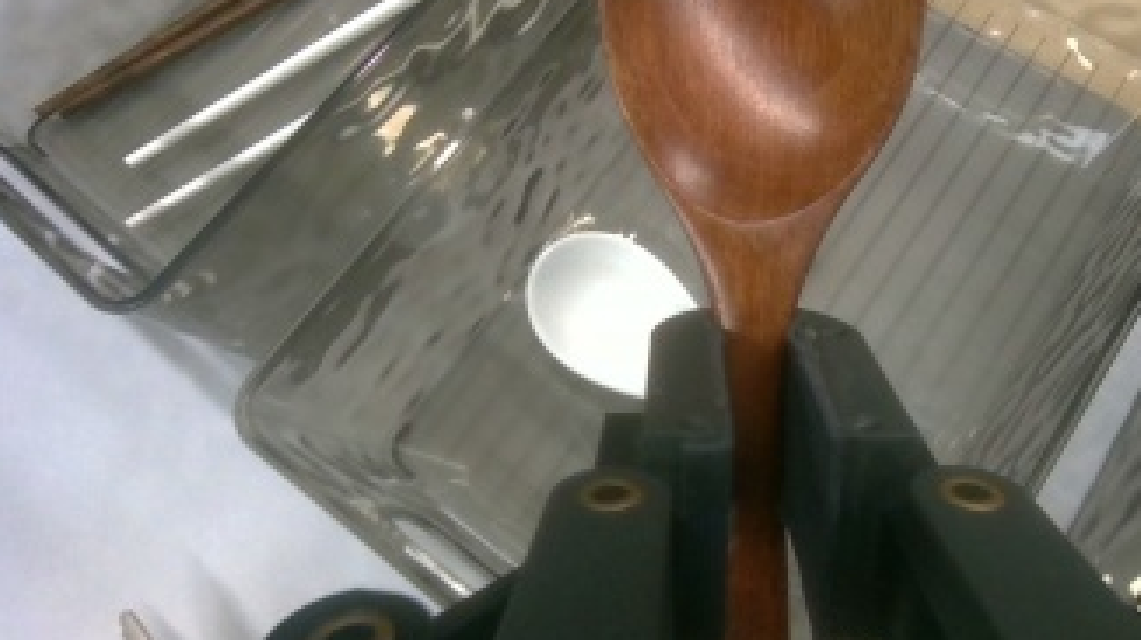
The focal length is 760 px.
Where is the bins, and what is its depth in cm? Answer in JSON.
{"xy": [1062, 162], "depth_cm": 25.3}
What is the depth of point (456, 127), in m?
0.231
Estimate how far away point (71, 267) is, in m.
0.180
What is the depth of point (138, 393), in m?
0.252
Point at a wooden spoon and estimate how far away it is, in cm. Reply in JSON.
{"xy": [757, 71], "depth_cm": 7.7}
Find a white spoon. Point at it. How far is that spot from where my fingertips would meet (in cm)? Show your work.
Where the fingertips would meet: at (741, 363), depth ≈ 11.2 cm
White spoon: at (589, 313), depth ≈ 22.9 cm
Ahead = object depth − fingertip depth = 22.9 − 11.2 = 11.7 cm
Right of the fingertips ≈ -3.6 cm
Down from the fingertips ≈ -0.8 cm
Distance = √(ahead² + right² + down²) = √(11.7² + (-3.6)² + (-0.8)²) = 12.3 cm
